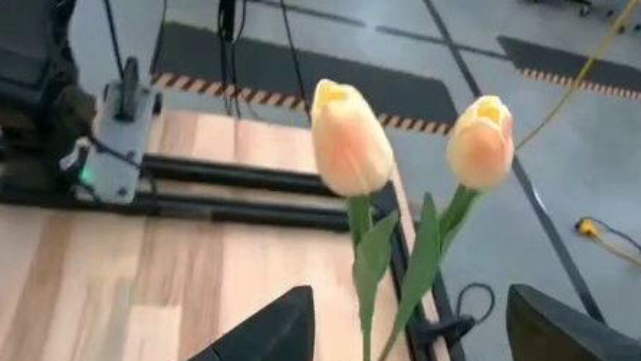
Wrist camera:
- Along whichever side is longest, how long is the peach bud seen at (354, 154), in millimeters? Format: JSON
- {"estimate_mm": 44}
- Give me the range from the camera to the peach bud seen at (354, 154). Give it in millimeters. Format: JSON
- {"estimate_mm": 180}
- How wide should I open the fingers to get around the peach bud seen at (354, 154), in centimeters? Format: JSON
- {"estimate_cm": 2.7}
